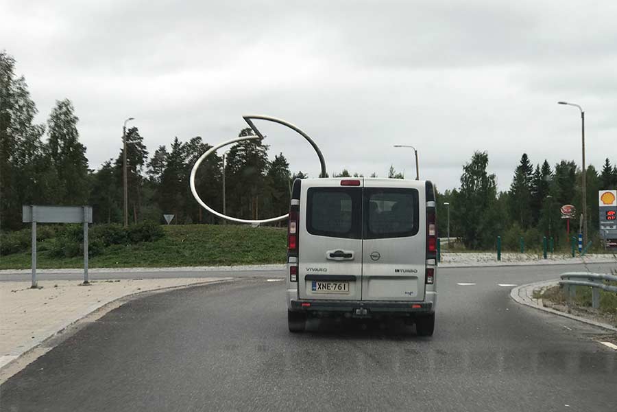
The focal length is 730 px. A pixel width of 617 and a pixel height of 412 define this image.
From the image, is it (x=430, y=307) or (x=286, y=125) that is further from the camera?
(x=286, y=125)

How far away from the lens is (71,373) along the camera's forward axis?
719 centimetres

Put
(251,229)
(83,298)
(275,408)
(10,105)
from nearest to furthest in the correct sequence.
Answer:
(275,408) < (83,298) < (251,229) < (10,105)

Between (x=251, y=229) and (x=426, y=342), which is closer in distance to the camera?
(x=426, y=342)

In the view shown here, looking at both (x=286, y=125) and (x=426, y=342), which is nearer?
(x=426, y=342)

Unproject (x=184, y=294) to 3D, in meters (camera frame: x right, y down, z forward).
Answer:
(-2.80, 2.00, 16.47)

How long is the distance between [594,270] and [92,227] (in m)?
26.6

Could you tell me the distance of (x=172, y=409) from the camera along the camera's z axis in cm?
564

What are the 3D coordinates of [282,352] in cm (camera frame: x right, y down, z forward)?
(-30, 168, 842)

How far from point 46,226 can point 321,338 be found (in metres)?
40.5

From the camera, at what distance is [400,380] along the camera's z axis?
6.83 meters

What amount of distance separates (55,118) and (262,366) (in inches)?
2736

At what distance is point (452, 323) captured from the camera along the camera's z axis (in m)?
11.3

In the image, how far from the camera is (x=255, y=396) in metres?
6.08

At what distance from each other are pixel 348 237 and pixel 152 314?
14.8 feet

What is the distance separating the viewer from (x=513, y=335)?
992 centimetres

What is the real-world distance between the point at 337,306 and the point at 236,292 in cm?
809

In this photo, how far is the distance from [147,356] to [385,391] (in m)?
3.09

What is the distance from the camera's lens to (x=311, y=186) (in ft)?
31.6

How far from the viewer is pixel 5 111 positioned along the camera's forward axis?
2502 inches

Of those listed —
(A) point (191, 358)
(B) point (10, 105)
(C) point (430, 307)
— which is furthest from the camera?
(B) point (10, 105)

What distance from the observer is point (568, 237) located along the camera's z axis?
59469 mm

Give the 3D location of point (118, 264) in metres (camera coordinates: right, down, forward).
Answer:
(-8.77, 2.70, 33.75)
